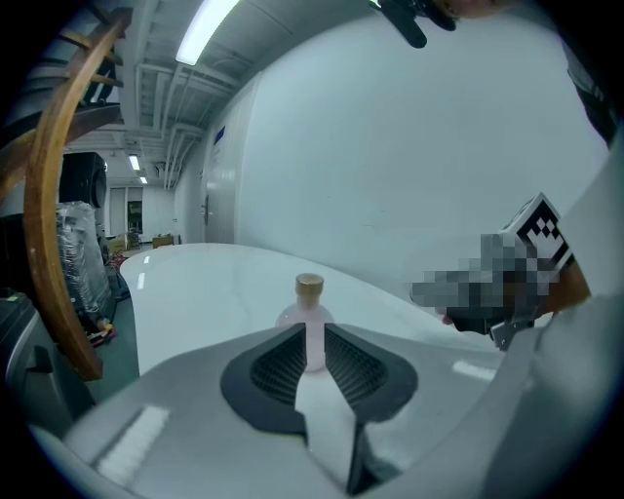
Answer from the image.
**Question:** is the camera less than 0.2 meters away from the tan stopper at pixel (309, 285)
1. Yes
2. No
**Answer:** 1

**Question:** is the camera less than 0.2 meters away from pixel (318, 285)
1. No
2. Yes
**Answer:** 2

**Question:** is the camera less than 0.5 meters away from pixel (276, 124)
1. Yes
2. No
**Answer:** 2

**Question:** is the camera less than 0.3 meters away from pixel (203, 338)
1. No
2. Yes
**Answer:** 2

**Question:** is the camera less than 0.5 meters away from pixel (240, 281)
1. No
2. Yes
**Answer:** 2

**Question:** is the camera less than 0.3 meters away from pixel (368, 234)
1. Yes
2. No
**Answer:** 2

